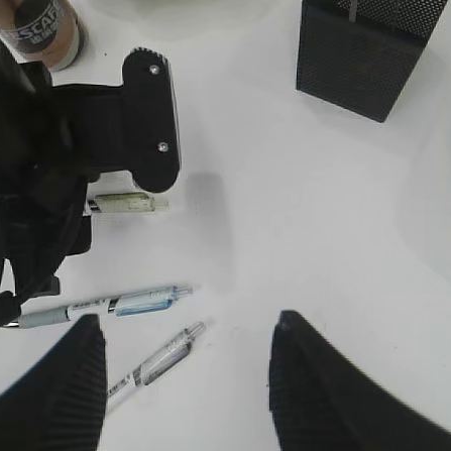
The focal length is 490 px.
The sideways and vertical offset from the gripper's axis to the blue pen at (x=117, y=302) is 4.7 cm to the left and 13.5 cm down.
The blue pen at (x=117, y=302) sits 25.9 cm from the gripper's fingertips.
